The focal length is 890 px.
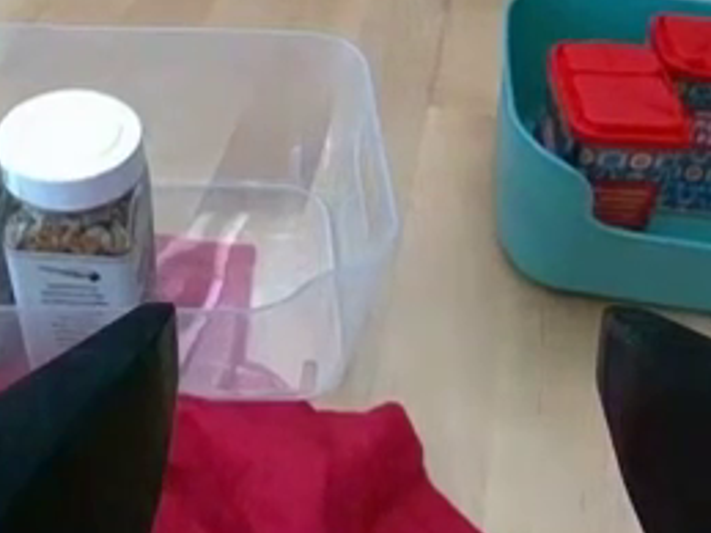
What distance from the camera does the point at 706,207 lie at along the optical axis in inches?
17.36

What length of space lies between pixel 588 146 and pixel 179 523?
0.204 m

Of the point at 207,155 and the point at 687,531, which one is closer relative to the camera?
the point at 687,531

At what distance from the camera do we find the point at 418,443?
1.052 ft

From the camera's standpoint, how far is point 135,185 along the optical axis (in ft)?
0.891

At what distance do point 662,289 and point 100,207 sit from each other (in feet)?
0.783

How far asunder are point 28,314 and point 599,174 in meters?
0.221

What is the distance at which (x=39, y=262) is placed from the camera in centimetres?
27.5

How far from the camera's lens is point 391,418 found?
31.5 cm

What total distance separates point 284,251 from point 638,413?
1.015ft

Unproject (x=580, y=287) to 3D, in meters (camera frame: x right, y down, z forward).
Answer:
(0.094, 0.008, 0.387)

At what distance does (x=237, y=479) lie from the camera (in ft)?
0.960

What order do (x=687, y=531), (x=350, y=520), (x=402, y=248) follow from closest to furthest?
(x=687, y=531), (x=350, y=520), (x=402, y=248)

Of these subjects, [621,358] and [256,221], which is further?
[256,221]

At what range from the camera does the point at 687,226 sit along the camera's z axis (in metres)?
0.440

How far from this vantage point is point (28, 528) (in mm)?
64

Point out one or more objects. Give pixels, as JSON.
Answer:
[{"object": "clear plastic tray", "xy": [300, 157]}]

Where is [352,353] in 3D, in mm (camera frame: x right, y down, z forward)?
(-2, 34, 362)
